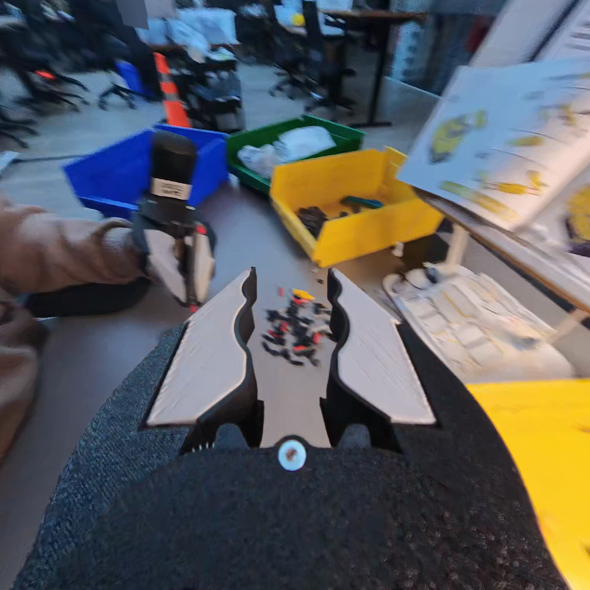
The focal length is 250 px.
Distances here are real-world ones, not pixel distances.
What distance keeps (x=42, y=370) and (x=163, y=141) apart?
326 mm

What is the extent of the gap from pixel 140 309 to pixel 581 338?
65.5cm

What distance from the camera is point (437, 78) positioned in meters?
4.207

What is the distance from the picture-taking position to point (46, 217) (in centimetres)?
36.2

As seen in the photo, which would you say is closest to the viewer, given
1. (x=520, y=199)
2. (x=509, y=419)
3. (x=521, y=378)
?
(x=520, y=199)

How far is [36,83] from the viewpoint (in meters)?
3.257

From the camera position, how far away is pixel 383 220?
413mm

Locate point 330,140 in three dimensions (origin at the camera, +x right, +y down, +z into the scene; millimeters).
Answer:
(93, -399, 641)

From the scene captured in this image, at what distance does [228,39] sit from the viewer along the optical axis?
6.945 ft

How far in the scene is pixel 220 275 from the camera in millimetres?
435

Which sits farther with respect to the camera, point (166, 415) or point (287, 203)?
point (287, 203)

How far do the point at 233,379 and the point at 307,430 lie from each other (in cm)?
24.3

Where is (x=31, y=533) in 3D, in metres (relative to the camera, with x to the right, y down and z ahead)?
(-0.235, 0.213, 0.221)

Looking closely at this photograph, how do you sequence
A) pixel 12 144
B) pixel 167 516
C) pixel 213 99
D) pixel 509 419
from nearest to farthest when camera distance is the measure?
1. pixel 167 516
2. pixel 509 419
3. pixel 213 99
4. pixel 12 144

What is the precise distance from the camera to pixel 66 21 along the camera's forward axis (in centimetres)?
309.7

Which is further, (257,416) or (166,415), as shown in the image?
(257,416)

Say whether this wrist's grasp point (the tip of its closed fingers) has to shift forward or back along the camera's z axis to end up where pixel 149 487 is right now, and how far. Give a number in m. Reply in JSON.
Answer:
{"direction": "back", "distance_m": 0.106}

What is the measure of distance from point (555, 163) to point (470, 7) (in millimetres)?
5479

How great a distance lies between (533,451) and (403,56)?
6648mm

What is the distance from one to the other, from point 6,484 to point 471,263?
0.696 m

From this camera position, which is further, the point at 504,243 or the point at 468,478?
the point at 504,243

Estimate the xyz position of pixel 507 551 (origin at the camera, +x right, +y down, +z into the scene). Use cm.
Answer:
(3.4, 4.2, 4.0)

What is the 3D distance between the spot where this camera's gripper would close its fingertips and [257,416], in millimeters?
208

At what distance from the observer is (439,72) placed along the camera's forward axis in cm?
414.1

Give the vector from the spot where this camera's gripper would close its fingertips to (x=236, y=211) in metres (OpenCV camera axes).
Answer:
(-0.135, -0.176, 0.414)

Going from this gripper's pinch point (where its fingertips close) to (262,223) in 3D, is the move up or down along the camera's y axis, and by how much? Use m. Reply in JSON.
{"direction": "up", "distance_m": 0.140}

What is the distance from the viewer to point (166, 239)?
0.907ft
